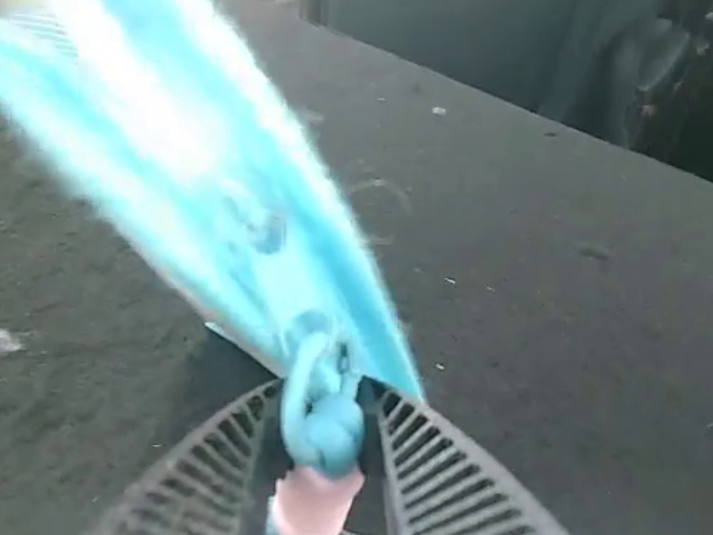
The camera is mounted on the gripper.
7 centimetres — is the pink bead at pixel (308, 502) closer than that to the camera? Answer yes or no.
No
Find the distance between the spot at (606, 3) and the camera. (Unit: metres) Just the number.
0.649
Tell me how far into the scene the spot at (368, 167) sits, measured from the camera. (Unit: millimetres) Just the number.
387
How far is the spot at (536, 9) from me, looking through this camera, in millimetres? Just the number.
680
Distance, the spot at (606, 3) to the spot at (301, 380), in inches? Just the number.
25.6
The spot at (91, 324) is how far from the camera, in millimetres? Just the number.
285
